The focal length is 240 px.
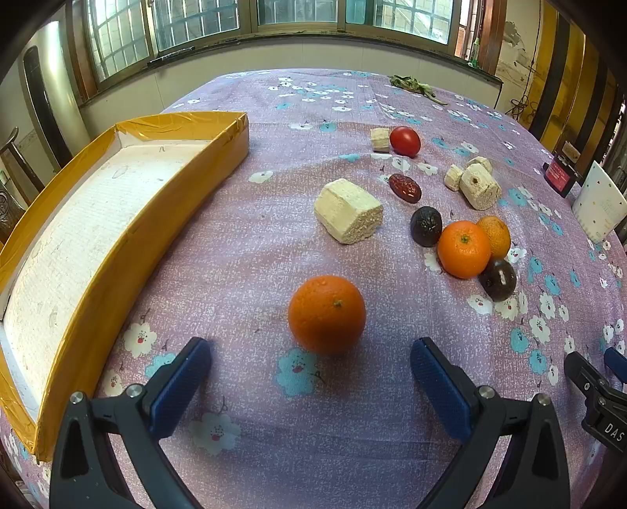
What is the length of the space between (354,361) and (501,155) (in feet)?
1.215

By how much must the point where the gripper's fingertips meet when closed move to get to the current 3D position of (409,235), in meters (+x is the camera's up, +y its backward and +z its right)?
(0.057, -0.018, 0.066)

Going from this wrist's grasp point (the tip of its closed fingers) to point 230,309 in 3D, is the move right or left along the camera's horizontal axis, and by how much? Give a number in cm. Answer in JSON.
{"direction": "left", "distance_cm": 4.1}

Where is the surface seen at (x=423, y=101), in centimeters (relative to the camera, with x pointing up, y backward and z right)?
(32.1, -33.9, 21.8)

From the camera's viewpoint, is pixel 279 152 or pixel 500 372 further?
pixel 279 152

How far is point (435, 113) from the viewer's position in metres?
0.306

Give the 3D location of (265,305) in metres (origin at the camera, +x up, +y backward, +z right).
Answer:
(-0.019, -0.123, -0.023)

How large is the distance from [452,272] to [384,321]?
0.053 m

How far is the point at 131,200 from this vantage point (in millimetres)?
171

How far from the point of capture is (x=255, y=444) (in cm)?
8.4

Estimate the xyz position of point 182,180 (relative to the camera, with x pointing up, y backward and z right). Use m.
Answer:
(0.058, -0.132, -0.082)

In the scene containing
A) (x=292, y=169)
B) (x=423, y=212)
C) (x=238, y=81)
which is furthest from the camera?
(x=238, y=81)

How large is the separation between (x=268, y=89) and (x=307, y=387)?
1.482ft

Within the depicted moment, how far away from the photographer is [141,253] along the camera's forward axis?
11.5 centimetres

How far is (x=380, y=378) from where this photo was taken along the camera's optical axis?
10.1 centimetres

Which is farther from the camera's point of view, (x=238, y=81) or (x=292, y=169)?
(x=238, y=81)

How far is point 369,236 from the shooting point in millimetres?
147

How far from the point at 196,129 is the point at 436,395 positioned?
29.1cm

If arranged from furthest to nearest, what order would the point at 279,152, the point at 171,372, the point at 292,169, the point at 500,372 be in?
the point at 279,152 → the point at 292,169 → the point at 500,372 → the point at 171,372

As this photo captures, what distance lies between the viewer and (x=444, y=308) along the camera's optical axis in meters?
0.119

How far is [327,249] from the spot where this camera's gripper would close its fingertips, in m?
0.050

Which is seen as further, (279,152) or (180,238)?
(279,152)

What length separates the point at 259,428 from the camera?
0.291 feet

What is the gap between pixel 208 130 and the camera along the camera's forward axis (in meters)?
0.202

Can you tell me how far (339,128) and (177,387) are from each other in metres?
0.271

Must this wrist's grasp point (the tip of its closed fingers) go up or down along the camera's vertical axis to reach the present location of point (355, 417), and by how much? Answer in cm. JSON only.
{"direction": "down", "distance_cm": 3.1}

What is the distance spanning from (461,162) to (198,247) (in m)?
0.268
